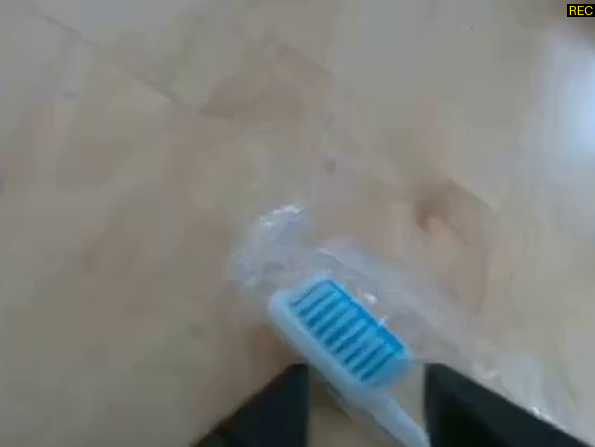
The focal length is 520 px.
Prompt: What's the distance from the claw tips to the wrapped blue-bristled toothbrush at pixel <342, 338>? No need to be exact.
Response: 1 cm

